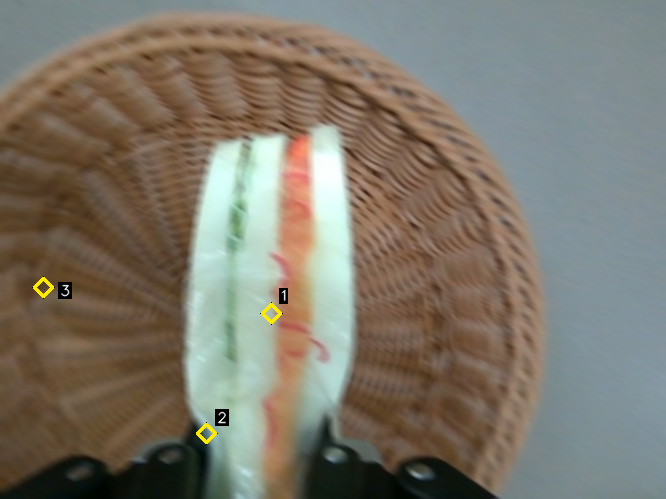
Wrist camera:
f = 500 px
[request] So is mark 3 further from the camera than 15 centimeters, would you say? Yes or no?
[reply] yes
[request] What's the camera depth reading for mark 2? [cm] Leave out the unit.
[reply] 12.8
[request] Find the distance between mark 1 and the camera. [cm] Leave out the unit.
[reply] 13.8
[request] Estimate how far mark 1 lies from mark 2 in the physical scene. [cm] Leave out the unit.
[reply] 3.5
